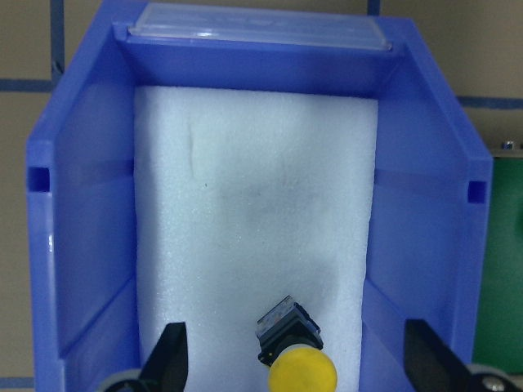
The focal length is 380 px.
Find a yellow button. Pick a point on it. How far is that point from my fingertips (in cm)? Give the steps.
Where the fingertips would meet: pixel (292, 332), depth ≈ 16.0 cm
Yellow button: pixel (302, 369), depth ≈ 19.0 cm
Ahead = object depth − fingertip depth = 19.0 − 16.0 = 3.0 cm
Right of the fingertips ≈ 0.7 cm
Down from the fingertips ≈ 2.9 cm
Total distance = √(ahead² + right² + down²) = √(3.0² + 0.7² + 2.9²) = 4.2 cm
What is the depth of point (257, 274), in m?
0.259
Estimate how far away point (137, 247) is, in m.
0.252
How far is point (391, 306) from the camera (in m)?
0.233
